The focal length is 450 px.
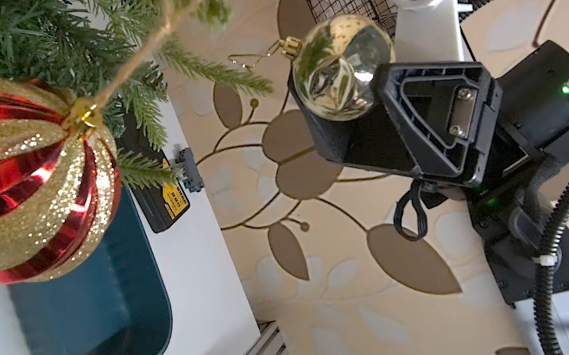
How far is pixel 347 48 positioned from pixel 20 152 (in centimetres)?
18.9

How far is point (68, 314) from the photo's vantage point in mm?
455

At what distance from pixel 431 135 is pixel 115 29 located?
0.198 m

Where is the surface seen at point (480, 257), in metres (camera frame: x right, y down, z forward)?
(0.280, 0.112, 0.751)

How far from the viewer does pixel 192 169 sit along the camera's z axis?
75.0 centimetres

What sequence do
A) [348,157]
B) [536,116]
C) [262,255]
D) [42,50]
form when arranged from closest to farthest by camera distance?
[42,50] → [348,157] → [536,116] → [262,255]

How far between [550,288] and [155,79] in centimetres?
32.5

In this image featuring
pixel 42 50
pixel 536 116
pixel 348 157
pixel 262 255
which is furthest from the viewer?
pixel 262 255

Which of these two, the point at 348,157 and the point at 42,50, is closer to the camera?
the point at 42,50

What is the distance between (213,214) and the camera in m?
0.801

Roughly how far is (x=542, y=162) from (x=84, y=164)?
0.346 meters

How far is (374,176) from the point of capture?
0.784 metres

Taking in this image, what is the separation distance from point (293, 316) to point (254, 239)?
0.150m

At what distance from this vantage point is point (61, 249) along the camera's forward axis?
151 millimetres

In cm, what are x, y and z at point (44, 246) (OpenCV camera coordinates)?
(-8.7, 2.3, 14.6)

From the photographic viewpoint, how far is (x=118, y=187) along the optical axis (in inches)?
6.96

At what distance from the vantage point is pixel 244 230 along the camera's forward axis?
0.870m

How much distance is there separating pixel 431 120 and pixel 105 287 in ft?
1.338

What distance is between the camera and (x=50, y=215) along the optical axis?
0.468 ft

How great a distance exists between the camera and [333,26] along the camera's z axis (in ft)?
0.895

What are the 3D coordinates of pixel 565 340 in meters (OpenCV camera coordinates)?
(0.208, 0.117, 0.402)
